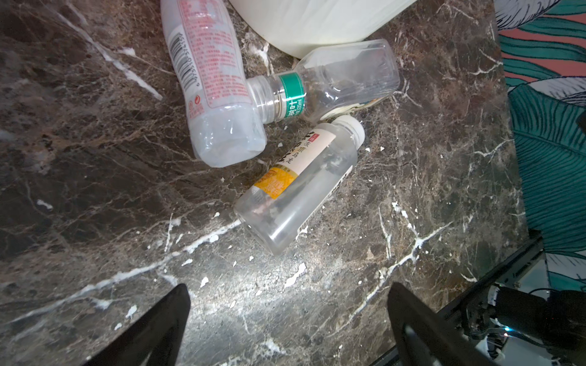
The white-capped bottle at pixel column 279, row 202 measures 2.0 inches across.
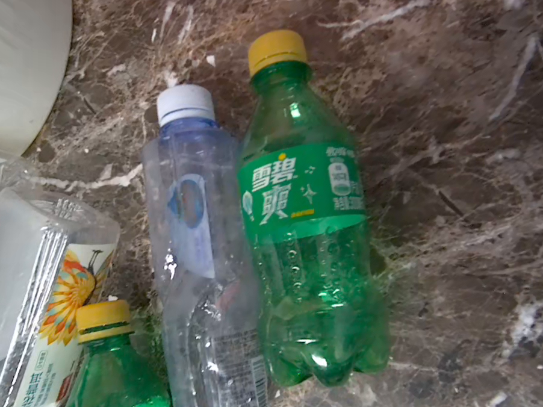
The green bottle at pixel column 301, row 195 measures 2.2 inches across.
